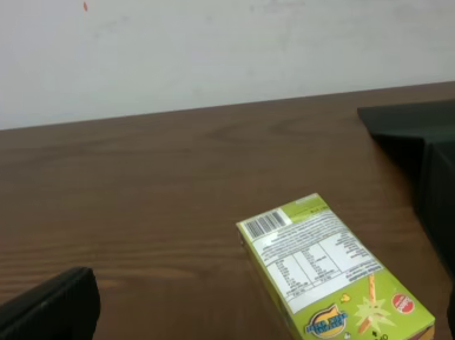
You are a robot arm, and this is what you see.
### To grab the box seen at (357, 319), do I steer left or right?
Right

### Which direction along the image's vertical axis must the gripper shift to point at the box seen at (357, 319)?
Down

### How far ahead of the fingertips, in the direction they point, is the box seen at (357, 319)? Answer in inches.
~3.9 inches

